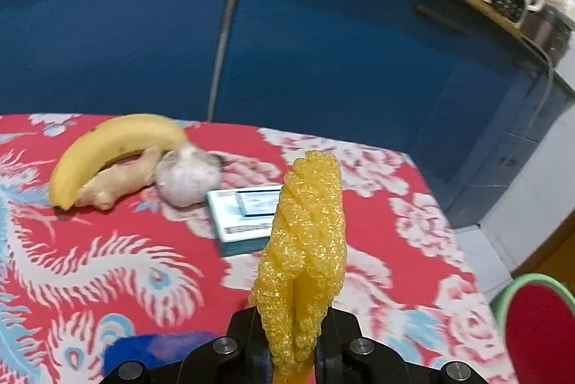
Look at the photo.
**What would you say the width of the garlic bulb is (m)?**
0.055

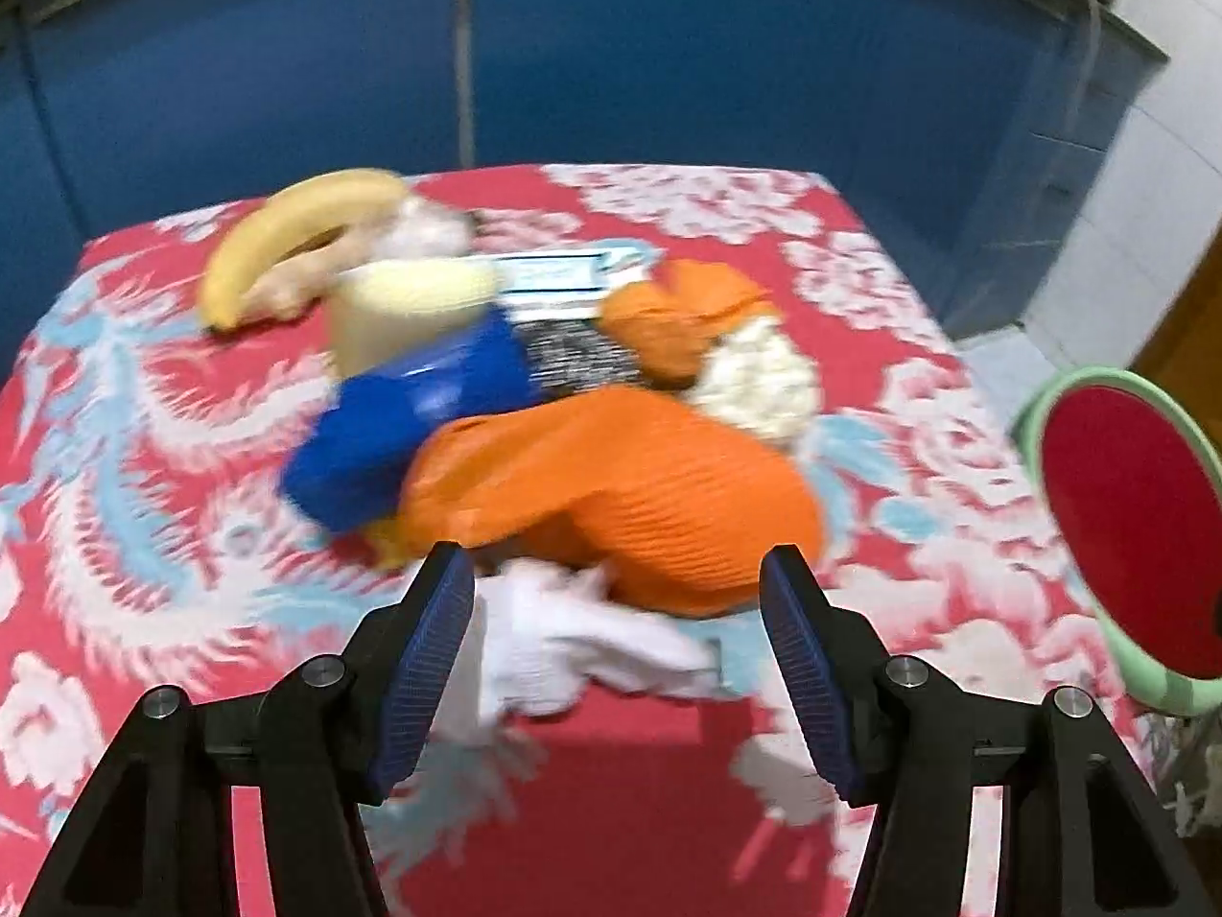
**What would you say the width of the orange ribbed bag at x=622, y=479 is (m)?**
0.049

